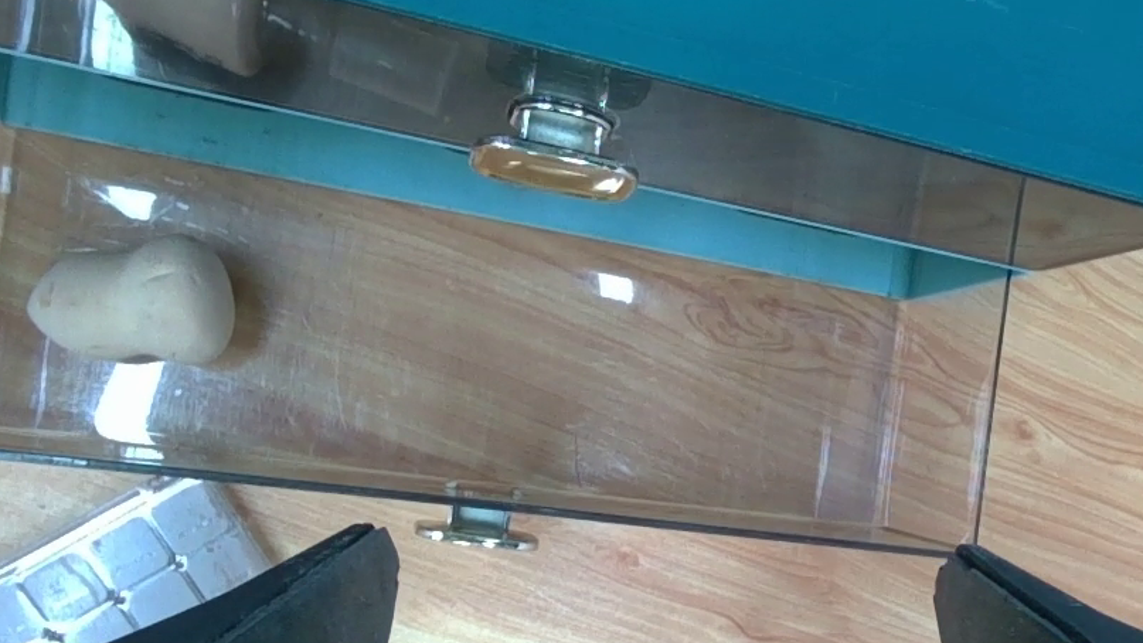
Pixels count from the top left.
(1) teleop here, will the pale sponge at (132,306) fit between the pads at 6 centimetres open?
Solution: yep
(2) Give the depth of the pale sponge at (132,306) relative to the camera. In cm, please. No need to be exact. Say it as you would aloud.
Solution: twenty-six centimetres
